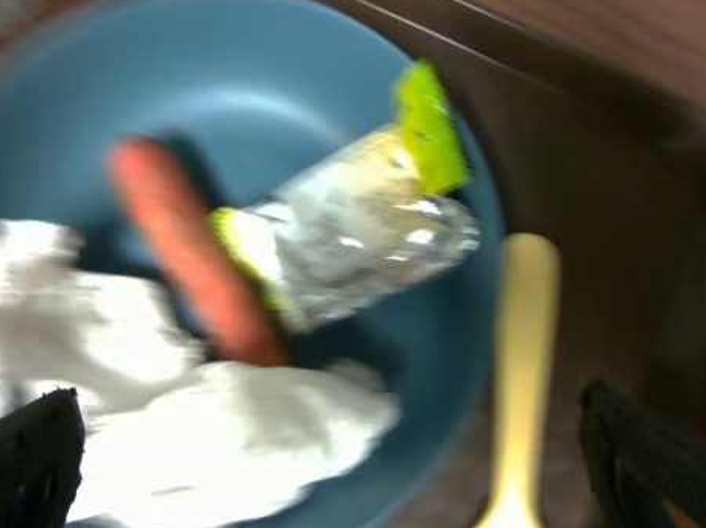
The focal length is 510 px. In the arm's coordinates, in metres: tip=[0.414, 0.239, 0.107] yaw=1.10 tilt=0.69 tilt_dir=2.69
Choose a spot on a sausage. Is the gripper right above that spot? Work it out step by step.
Sausage: at (164, 204)
Going straight down, the gripper lands at: (324, 412)
Error right in the image ≈ -0.061 m
Error up in the image ≈ 0.073 m
Image right, in the arm's axes = (cos(yaw), sin(yaw)) = (cos(1.10), sin(1.10)) = (0.454, 0.891)
Image up, in the arm's axes = (-sin(yaw), cos(yaw)) = (-0.891, 0.454)
Move = error right · image right + error up · image up = -0.061 · (0.454, 0.891) + 0.073 · (-0.891, 0.454) = (-0.093, -0.021) m
Target = tip + move = (0.414, 0.239) + (-0.093, -0.021) = (0.321, 0.218) m
Length of the move = √((-0.093)² + (-0.021)²) = 0.095 m
Lined up (within 0.02 m)? 0.095 ≥ 0.02, so no
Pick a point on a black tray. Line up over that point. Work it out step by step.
Black tray: at (625, 181)
Going straight down, the gripper lands at: (324, 412)
Error right in the image ≈ 0.132 m
Error up in the image ≈ 0.096 m
Image right, in the arm's axes = (cos(yaw), sin(yaw)) = (cos(1.10), sin(1.10)) = (0.454, 0.891)
Image up, in the arm's axes = (-sin(yaw), cos(yaw)) = (-0.891, 0.454)
Move = error right · image right + error up · image up = 0.132 · (0.454, 0.891) + 0.096 · (-0.891, 0.454) = (-0.026, 0.161) m
Target = tip + move = (0.414, 0.239) + (-0.026, 0.161) = (0.388, 0.400) m
Length of the move = √((-0.026)² + 0.161²) = 0.163 m
Lined up already (within 0.02 m)? 0.163 ≥ 0.02, so no
